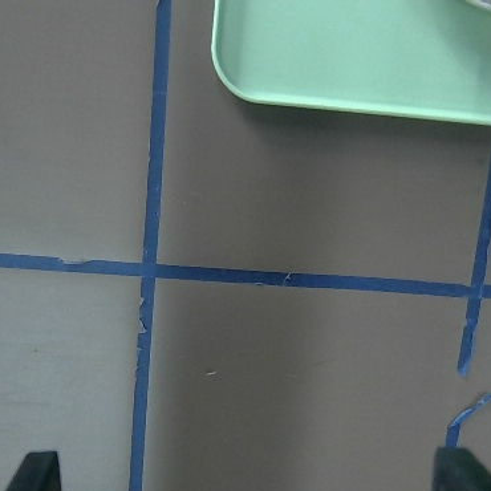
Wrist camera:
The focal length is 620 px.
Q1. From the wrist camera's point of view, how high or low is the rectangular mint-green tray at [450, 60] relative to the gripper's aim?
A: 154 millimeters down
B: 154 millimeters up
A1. B

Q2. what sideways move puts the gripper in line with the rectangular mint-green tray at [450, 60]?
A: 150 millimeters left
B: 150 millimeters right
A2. B

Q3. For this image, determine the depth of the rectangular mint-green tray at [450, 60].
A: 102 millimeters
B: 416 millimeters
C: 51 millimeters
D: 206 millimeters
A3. B

